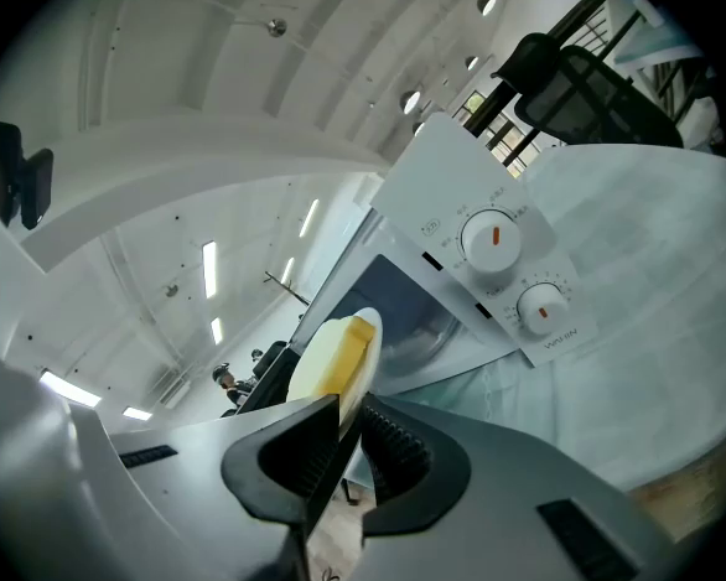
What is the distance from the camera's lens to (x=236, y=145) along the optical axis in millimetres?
1124

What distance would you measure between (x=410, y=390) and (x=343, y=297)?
243mm

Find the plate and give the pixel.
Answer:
(374,335)

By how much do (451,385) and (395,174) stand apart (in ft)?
0.983

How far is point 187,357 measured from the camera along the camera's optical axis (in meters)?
3.386

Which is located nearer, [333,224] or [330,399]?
[330,399]

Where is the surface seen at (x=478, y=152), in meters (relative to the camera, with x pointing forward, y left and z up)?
(0.089, -0.069, 0.083)

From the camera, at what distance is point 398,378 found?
0.333 meters

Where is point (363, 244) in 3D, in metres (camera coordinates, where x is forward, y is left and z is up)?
(0.185, -0.001, 0.046)

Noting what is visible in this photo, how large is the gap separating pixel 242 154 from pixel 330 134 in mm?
2868

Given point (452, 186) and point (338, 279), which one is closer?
point (452, 186)

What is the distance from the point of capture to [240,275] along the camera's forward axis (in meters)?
4.157

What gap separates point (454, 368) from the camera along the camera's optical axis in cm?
25.5

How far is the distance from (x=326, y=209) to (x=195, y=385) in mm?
5855

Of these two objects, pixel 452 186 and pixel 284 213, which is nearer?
pixel 452 186

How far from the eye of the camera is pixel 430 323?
0.351 meters

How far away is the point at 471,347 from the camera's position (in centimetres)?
23.3

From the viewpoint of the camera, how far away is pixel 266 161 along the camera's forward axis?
131.4 cm
